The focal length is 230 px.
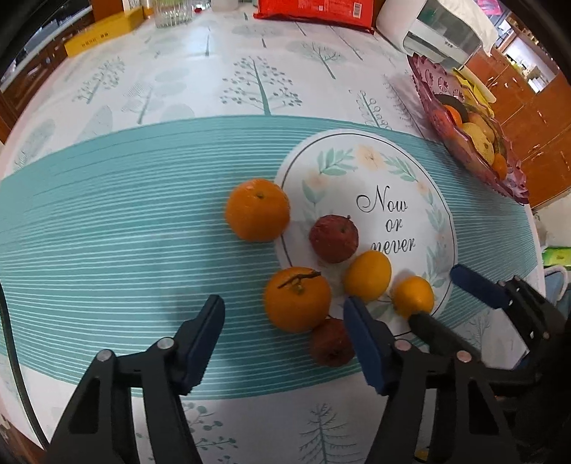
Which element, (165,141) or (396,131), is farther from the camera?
(396,131)

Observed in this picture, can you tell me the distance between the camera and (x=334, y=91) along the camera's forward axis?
0.232 meters

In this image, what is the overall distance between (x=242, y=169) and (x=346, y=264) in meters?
0.108

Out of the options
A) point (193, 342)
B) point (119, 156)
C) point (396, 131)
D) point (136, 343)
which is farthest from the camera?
point (396, 131)

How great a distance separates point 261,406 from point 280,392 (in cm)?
1.7

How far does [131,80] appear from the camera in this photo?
18.6 centimetres

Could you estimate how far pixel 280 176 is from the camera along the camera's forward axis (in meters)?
0.175

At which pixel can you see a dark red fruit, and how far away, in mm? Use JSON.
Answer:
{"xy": [332, 346], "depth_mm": 115}

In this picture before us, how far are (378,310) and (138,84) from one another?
34.7 centimetres

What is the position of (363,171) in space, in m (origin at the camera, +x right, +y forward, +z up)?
(0.073, 0.196, 0.057)

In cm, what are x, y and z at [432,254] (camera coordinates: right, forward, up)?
(14.2, 18.5, -2.0)

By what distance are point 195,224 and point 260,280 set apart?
0.060m

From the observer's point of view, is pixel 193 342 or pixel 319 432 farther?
pixel 319 432

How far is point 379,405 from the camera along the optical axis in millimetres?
131

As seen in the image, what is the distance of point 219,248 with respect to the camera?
148 mm

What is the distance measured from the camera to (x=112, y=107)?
16.9 cm

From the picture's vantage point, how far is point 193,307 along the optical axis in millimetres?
133

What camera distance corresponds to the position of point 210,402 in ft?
0.371
